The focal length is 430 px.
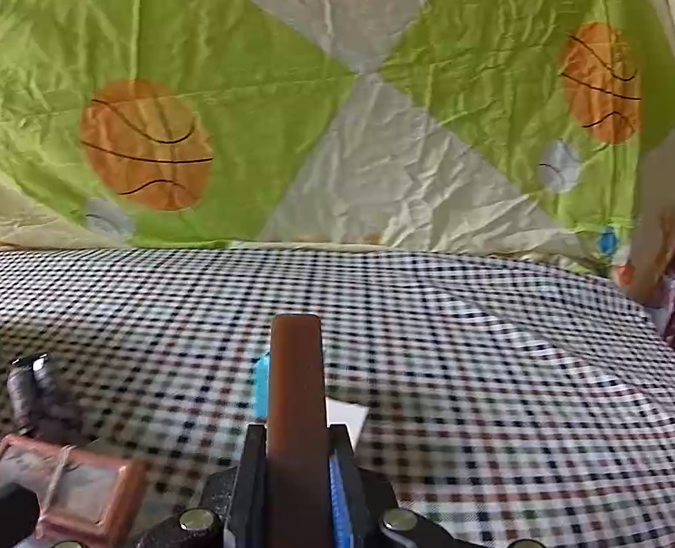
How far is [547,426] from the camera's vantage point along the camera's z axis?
0.815ft

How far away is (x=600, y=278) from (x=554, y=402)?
29.0 cm

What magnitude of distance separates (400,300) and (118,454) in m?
0.286

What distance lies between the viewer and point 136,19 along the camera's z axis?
36.4 centimetres

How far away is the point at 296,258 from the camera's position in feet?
1.600

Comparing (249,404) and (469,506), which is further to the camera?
(249,404)

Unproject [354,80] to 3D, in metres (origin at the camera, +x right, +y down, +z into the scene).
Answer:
(0.022, -0.209, 0.427)

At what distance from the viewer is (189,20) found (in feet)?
1.235

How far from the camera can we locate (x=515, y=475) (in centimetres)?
20.8

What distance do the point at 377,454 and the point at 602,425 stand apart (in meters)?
0.173

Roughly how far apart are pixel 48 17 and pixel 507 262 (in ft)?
2.019

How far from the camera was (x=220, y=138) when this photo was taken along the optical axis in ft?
1.435

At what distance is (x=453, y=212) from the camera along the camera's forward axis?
0.493 meters

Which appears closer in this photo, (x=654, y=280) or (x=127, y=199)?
(x=127, y=199)

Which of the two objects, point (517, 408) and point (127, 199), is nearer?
point (517, 408)

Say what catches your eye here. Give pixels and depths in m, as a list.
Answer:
- flat brown ridged block (296, 440): 0.102 m
- checked tablecloth (529, 405): 0.269 m
- basketball-print sheet (287, 59): 0.409 m

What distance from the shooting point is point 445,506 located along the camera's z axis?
187 mm

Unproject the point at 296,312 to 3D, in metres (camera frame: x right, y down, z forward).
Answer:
(-0.035, 0.033, 0.369)
